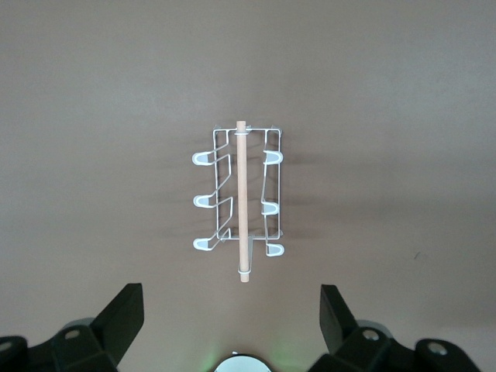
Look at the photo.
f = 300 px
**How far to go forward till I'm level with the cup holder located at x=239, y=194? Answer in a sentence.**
The approach depth from the fingertips to the cup holder located at x=239, y=194 is about 28.4 centimeters.

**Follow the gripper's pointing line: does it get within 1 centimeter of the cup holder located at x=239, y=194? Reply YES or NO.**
NO

